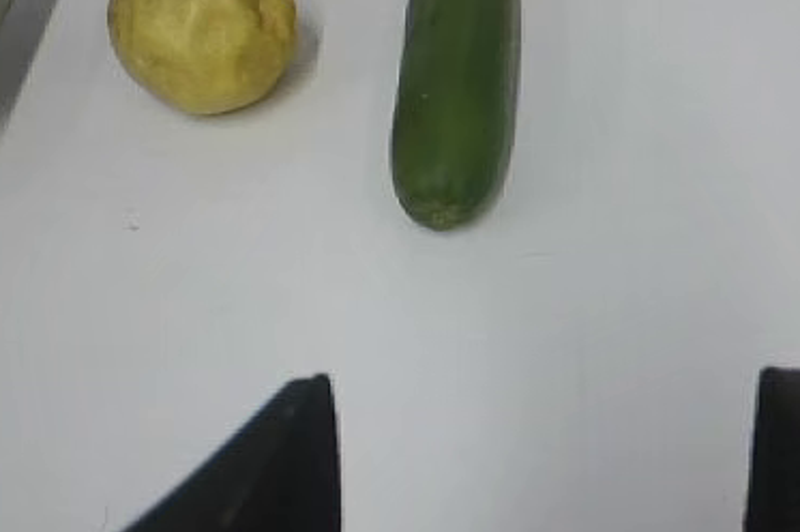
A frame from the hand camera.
* **the pear seen at (200, 18) distance (gripper tips) (cm):** 30.9
* **the cucumber seen at (457, 74) left/right of gripper:** left
* **the cucumber seen at (457, 74) depth along approach from the fingertips (cm):** 27.8
